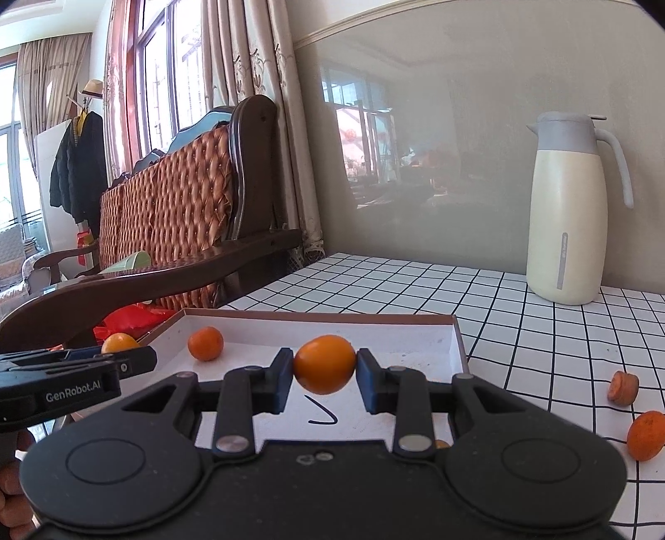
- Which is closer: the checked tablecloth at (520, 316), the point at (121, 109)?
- The checked tablecloth at (520, 316)
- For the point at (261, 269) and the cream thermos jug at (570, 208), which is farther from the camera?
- The point at (261, 269)
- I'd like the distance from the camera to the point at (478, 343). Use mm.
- 311 millimetres
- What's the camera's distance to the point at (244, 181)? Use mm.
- 631 millimetres
